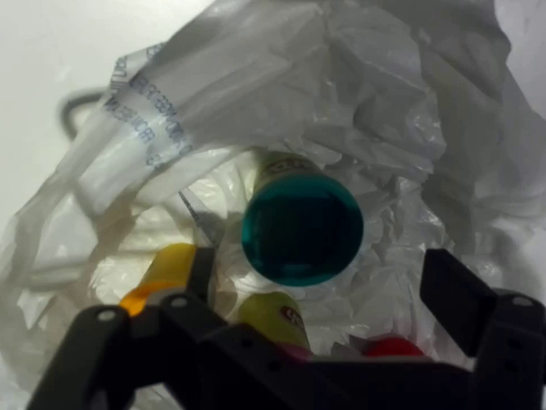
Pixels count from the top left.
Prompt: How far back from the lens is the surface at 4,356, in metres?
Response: approximately 0.163 metres

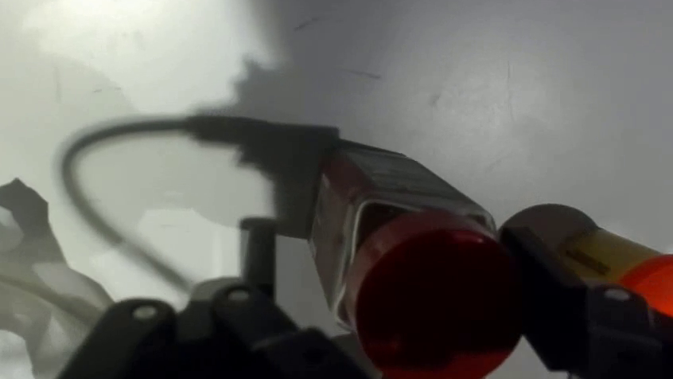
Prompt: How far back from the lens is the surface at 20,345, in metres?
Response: approximately 0.193 metres

